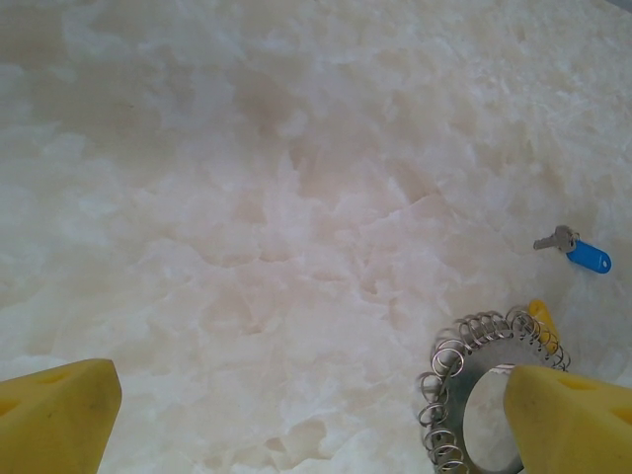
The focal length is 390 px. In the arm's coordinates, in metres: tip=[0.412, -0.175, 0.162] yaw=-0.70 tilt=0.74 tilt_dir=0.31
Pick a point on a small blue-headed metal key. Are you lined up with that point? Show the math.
Small blue-headed metal key: at (583, 254)
Spot straight below the gripper: (201, 333)
Error right in the picture ≈ 0.341 m
Error up in the picture ≈ 0.064 m
Picture right, in the arm's axes = (cos(yaw), sin(yaw)) = (cos(-0.70), sin(-0.70)) = (0.765, -0.644)
Picture up, in the arm's axes = (-sin(yaw), cos(yaw)) = (0.644, 0.765)
Move = error right · picture right + error up · picture up = 0.341 · (0.765, -0.644) + 0.064 · (0.644, 0.765) = (0.302, -0.171) m
New position = tip + move = (0.412, -0.175) + (0.302, -0.171) = (0.714, -0.346) m
Distance to move = √(0.302² + (-0.171)²) = 0.347 m
Lined up (within 0.02 m)? 0.347 ≥ 0.02, so no
